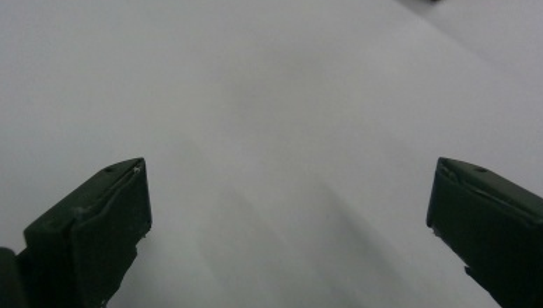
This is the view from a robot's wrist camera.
<question>What distance is the spot at x=433, y=247 from the camera at (centimeters)?</question>
<answer>The depth is 13.0 centimeters.</answer>
<question>how about the spot at x=426, y=118, is it farther than 8 centimeters from the camera</question>
<answer>yes</answer>
<question>Determine whether the spot at x=261, y=125 is located at a distance greater than 7 centimeters from the camera.</question>
<answer>yes</answer>
<question>How much distance separates the camera from the spot at x=216, y=121 (centimeters)?</question>
<answer>The camera is 14.3 centimeters from the spot at x=216, y=121.</answer>
